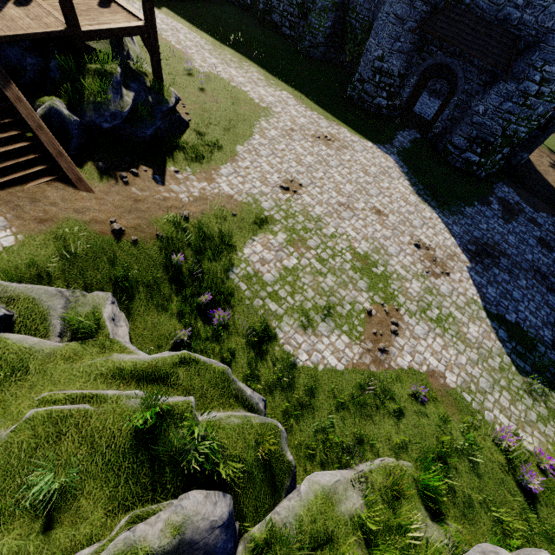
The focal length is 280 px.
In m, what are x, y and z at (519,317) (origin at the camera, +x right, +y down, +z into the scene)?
(10.67, 1.77, 12.21)

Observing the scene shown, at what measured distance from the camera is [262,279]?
10.6 m

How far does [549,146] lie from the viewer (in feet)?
84.0

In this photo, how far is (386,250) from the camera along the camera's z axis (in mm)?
12773

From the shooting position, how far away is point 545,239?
1655 cm

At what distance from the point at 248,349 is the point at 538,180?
2617 cm

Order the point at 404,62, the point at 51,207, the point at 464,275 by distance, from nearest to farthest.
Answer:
the point at 51,207, the point at 464,275, the point at 404,62

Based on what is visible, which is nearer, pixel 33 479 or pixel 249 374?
pixel 33 479

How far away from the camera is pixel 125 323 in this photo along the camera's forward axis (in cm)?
782

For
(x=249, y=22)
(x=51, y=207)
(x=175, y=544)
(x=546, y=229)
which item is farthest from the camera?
(x=249, y=22)

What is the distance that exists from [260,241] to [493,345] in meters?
10.3

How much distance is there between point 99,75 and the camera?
998cm

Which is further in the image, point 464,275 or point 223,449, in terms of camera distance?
point 464,275

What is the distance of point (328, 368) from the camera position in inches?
364

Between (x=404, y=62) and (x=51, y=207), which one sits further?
(x=404, y=62)

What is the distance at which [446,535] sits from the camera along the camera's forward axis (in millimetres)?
6742

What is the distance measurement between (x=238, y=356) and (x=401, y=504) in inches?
224

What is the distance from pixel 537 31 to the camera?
14.4 meters

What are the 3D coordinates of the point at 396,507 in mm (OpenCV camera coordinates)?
(2941, 5678, 6844)

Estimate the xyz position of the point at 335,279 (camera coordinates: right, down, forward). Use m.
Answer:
(2.34, 0.09, 11.27)

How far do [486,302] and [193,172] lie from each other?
14.4 metres

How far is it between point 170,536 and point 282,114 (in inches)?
764

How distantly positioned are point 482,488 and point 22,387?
38.0ft
